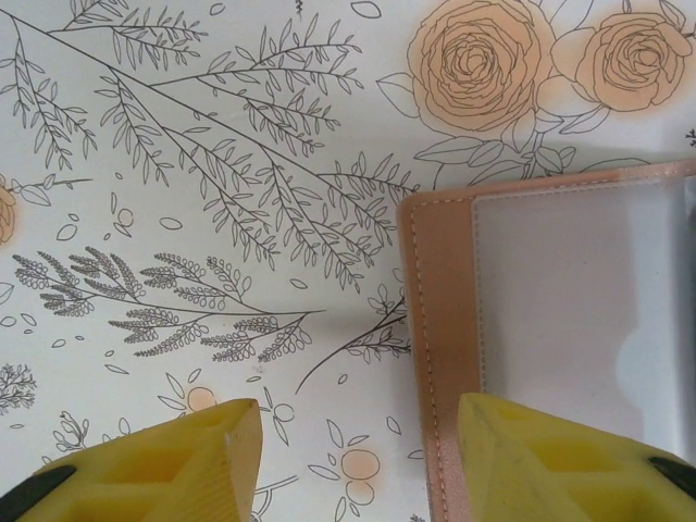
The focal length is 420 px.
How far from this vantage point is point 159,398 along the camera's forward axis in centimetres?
14.8

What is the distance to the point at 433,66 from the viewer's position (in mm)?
122

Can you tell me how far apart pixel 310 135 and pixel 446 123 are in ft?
0.13

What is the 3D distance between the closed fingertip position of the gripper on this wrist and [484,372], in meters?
0.04

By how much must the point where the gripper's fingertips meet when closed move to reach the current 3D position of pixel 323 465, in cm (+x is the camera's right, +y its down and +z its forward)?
(-1.1, 3.4, 4.8)

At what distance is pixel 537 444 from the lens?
0.07m

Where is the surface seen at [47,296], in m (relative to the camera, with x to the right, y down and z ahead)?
(-0.109, 0.012, 0.150)

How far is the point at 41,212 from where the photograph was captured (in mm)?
146

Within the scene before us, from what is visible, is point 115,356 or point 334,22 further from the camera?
point 115,356

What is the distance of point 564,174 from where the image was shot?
120mm

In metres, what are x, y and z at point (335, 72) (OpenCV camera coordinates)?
(-0.005, -0.057, 0.126)

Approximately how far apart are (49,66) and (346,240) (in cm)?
11.5

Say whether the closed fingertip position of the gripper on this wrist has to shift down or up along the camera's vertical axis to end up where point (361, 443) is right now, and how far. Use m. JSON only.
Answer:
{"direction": "down", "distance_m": 0.025}

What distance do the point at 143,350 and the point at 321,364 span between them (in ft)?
0.21

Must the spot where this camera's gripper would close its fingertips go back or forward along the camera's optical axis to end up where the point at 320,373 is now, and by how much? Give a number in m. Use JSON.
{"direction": "forward", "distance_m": 0.044}

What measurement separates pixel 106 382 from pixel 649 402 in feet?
0.57

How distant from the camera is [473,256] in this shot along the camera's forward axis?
10.6cm

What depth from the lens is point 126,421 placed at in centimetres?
15.1

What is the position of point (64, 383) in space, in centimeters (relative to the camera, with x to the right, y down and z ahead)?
(-10.5, 4.4, 15.3)

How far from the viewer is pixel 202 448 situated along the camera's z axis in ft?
0.23

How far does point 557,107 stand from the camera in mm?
118

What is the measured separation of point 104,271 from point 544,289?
0.14 metres

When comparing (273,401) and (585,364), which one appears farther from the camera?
(273,401)

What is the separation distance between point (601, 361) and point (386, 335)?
0.06m
